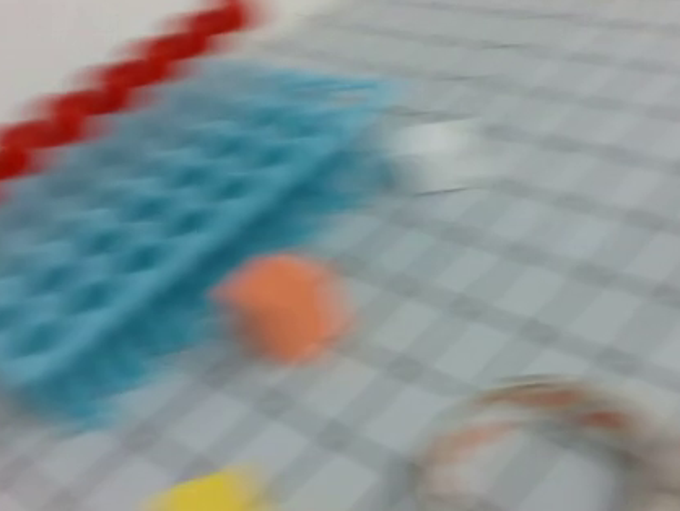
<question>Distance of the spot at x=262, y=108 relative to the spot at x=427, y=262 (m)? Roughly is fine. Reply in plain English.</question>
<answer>Straight-line distance, the spot at x=427, y=262 to the spot at x=262, y=108: 0.15 m.</answer>
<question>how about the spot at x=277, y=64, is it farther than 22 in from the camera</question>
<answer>Yes</answer>
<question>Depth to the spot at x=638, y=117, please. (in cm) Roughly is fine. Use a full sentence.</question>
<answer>The camera is separated from the spot at x=638, y=117 by 59 cm.</answer>
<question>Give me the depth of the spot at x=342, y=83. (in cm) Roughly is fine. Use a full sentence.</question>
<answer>The spot at x=342, y=83 appears at a camera distance of 60 cm.</answer>
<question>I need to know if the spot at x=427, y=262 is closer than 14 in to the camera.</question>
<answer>No</answer>
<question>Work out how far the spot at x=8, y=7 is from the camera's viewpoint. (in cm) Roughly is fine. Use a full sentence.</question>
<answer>From the viewpoint of this photo, the spot at x=8, y=7 is 68 cm away.</answer>
